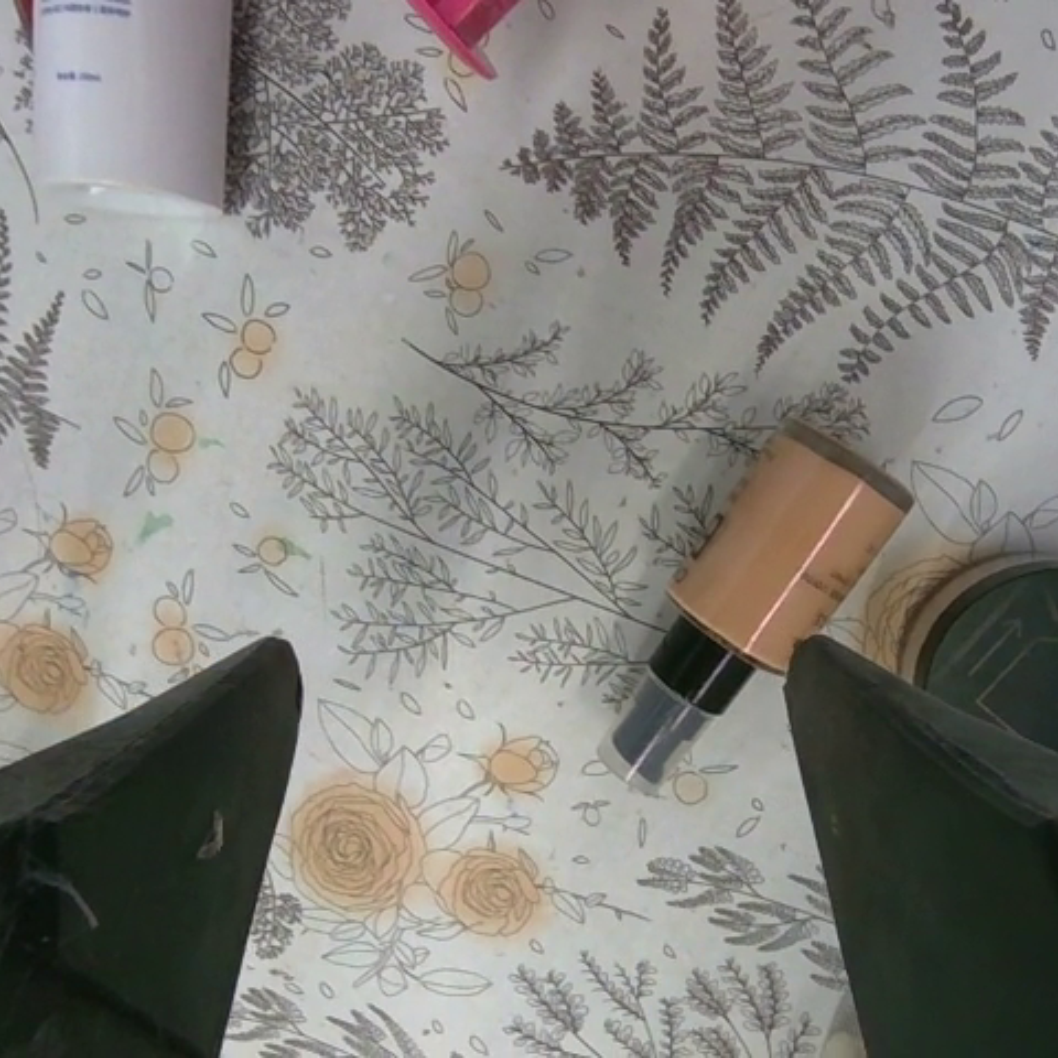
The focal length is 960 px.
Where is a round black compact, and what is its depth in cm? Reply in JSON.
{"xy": [1048, 644], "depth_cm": 21.7}
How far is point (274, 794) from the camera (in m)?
0.137
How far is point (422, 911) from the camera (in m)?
0.275
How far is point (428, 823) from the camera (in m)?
0.271
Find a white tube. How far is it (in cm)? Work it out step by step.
Pixel: (131, 56)
Edges: (34, 108), (228, 108)
Size in pixels = 228 − 34 = 194 px
Physical size ≈ 4.3 cm
Distance from the camera = focal length × physical size ÷ size in pixels = 960 × 4.3 ÷ 194 = 21.3 cm
